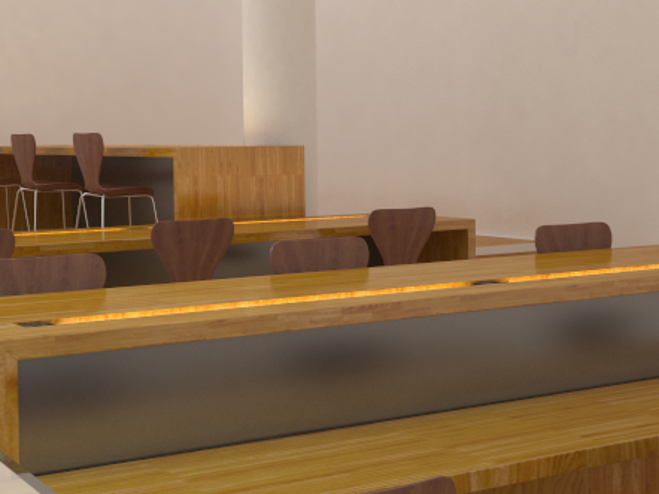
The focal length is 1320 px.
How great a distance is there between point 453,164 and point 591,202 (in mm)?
1288

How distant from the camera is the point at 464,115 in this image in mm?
8693

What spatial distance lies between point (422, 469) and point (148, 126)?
7.85m

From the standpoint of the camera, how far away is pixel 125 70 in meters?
10.4

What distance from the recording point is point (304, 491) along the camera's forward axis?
2832 millimetres

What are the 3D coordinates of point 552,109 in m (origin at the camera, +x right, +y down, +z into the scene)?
(1.35, -0.83, 8.00)

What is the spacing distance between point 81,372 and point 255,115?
4.62 m

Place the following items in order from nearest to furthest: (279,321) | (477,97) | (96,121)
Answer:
1. (279,321)
2. (477,97)
3. (96,121)

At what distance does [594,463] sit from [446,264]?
133 centimetres

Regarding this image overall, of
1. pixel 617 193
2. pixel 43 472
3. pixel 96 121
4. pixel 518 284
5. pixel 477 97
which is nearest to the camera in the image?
pixel 43 472

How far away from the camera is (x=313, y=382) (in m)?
3.39

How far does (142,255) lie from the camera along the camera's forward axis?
6509 millimetres

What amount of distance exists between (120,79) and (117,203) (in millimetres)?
1708

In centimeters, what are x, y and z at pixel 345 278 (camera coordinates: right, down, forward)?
(5, 9, 406)

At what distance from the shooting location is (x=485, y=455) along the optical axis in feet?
10.3

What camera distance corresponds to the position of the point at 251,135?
757 centimetres

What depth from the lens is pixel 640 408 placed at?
364 cm

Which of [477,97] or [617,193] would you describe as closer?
[617,193]

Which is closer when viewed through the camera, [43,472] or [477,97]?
[43,472]

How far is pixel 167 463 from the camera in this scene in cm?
308

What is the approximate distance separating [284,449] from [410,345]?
0.53m

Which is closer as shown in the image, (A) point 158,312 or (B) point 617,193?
(A) point 158,312

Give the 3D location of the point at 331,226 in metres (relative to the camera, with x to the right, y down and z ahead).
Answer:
(0.01, -0.10, 6.32)
